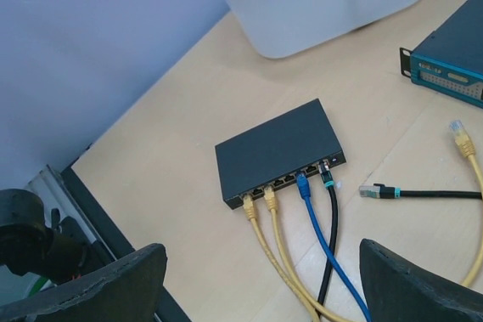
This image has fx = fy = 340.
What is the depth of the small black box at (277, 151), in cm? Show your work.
Real size ≈ 15.4 cm
Edge pixels: (220, 176), (332, 129)
Size in pixels = √((332 − 220)² + (176 − 129)²) = 121 px
Depth = focal length × real size / size in pixels = 340 × 15.4 / 121 = 43.3 cm
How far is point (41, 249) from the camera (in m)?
0.408
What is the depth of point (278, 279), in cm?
36.3
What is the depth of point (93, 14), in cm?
60.6
